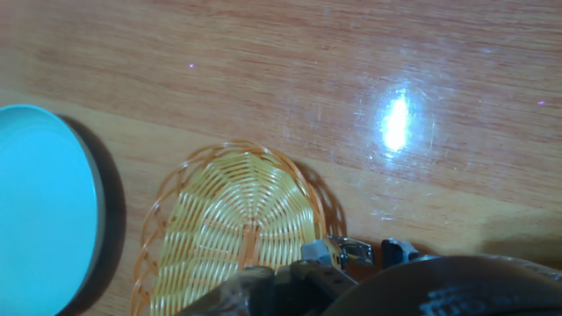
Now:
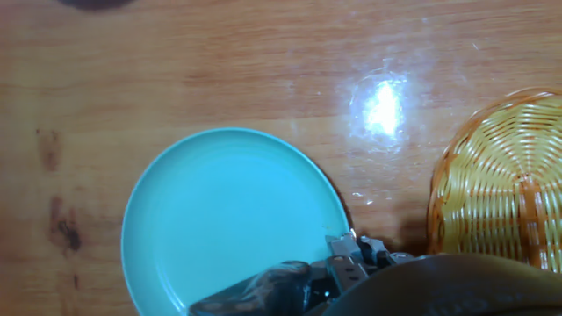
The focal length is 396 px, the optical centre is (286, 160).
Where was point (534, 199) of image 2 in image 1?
[254, 243]
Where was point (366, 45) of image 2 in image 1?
[175, 61]
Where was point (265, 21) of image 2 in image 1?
[106, 17]
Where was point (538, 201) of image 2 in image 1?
[257, 246]
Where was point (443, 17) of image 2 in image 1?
[237, 53]
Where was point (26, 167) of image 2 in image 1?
out of view
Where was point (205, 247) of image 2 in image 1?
[17, 206]
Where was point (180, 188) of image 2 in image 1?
[9, 149]
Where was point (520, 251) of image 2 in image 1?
hidden
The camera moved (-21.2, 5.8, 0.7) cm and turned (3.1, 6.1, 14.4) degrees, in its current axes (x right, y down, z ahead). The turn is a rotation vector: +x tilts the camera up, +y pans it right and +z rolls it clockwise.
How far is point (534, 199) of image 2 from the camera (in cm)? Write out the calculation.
Same point in image 1: (254, 243)
Lens distortion: small
With the camera's turn undone = (254, 243) rotated by (-3.1, -6.1, -14.4) degrees = (236, 277)
Shift in x = 236 - 534 = -298 px
Pixels from centre = 236 - 286 = -50 px
Depth = (focal length * move right - pixels from centre * move ahead) / shift = (396 * (-21.2) - (-50) * 0.7) / (-298) = (-8395.2 - (-35)) / (-298) = -8360.2 / (-298) = 28.1 cm
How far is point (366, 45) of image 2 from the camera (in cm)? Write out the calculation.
Same point in image 1: (175, 61)
Lens distortion: small
With the camera's turn undone = (175, 61) rotated by (-3.1, -6.1, -14.4) degrees = (110, 117)
Shift in x = 110 - 366 = -256 px
Pixels from centre = 110 - 286 = -176 px
Depth = (focal length * move right - pixels from centre * move ahead) / shift = (396 * (-21.2) - (-176) * 0.7) / (-256) = (-8395.2 - (-123.2)) / (-256) = -8272 / (-256) = 32.3 cm
